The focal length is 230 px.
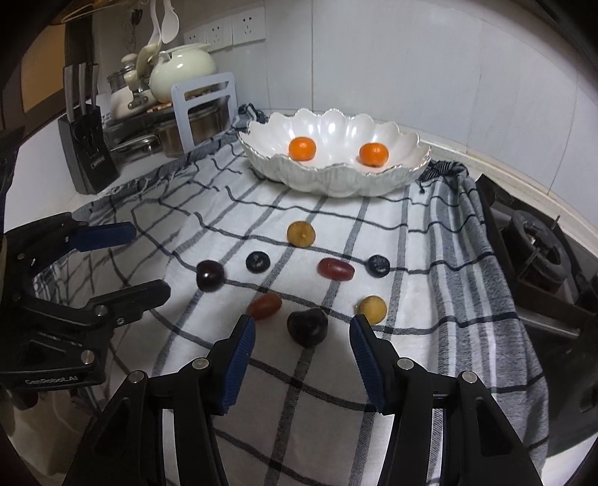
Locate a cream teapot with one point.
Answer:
(183, 67)

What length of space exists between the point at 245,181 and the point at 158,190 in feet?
0.458

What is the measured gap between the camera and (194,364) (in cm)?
7.3

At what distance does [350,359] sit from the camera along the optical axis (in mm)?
153

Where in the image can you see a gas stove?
(534, 250)

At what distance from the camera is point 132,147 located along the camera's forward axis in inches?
16.39

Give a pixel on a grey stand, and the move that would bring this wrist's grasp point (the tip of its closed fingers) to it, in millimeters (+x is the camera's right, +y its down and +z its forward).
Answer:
(205, 108), offset (-208, -352, 257)

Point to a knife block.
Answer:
[86, 149]

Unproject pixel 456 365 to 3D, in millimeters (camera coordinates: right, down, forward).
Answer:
(114, 80, 128)

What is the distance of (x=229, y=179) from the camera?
33.3 cm

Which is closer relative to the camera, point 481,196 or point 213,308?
point 213,308

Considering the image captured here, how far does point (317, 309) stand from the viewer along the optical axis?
0.161 meters

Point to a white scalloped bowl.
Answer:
[336, 184]

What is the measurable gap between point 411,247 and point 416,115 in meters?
0.316

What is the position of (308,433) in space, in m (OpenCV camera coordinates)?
(0.004, 0.113, 0.116)

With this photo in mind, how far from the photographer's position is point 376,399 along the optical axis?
6.8 centimetres

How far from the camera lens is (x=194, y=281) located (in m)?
0.200

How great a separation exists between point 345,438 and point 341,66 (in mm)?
544

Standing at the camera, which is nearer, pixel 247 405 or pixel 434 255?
pixel 247 405

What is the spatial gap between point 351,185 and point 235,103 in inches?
16.23

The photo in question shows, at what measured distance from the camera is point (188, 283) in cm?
19.8

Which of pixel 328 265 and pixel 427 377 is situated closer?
pixel 427 377
